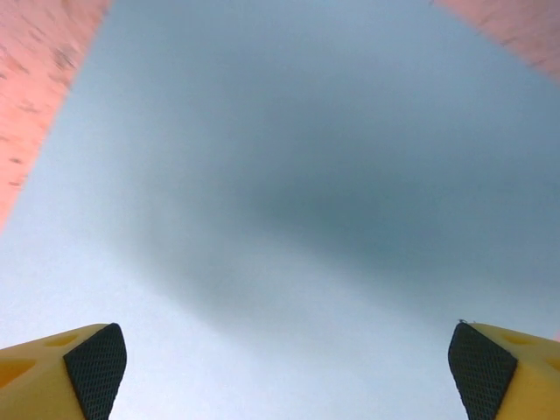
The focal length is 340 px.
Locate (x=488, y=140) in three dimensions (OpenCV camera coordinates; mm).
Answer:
(71, -25, 117)

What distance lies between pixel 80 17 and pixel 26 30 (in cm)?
1.9

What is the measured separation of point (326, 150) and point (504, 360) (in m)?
0.08

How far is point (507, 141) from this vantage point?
117 millimetres

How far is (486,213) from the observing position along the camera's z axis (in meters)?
0.12

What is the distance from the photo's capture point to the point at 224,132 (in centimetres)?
11.9

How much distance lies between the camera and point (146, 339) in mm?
132

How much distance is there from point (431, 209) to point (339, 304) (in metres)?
0.05

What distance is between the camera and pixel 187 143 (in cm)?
12.0

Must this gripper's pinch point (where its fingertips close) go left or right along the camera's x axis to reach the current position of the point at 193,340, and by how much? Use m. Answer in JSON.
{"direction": "left", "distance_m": 0.035}

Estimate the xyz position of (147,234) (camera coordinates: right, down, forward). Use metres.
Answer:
(-0.049, 0.008, 0.125)

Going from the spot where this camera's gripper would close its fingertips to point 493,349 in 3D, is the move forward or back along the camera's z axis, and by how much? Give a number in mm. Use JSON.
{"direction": "back", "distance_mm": 18}

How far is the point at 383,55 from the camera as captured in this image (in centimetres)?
11.4

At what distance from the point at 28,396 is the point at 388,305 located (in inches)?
4.23

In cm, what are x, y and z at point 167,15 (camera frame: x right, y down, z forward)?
(-3.8, -6.7, 11.4)

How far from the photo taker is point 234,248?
125mm

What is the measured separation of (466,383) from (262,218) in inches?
3.06

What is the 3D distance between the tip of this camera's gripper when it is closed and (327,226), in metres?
0.04

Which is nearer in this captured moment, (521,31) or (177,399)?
(521,31)

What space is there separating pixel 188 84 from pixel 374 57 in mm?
63

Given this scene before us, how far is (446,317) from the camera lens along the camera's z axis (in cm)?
12.7

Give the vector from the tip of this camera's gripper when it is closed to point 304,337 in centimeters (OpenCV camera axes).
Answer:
(0.7, 1.2, 3.7)

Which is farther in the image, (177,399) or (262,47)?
(177,399)

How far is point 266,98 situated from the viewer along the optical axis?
0.12m
